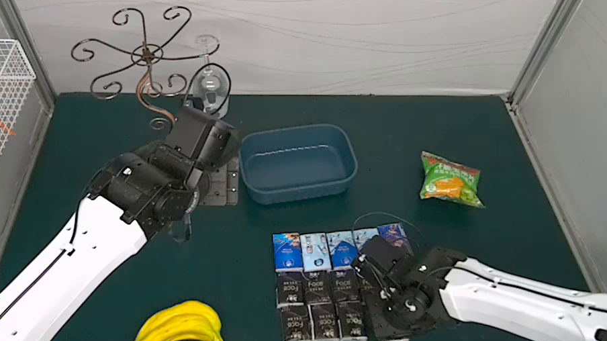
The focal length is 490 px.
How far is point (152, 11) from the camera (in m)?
0.920
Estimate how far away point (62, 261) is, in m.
0.449
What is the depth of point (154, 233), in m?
0.507
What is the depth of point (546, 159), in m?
1.166
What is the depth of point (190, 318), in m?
0.826
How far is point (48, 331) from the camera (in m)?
0.433
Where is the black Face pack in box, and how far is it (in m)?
(350, 315), 0.865 m
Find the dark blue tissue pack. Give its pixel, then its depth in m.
(287, 246), 0.944 m
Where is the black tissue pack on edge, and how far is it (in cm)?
(295, 321), 85.6 cm
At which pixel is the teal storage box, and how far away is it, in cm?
(288, 164), 110.5 cm
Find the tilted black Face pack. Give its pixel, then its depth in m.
(325, 317), 0.863 m
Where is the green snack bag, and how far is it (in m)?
(448, 181), 1.013 m
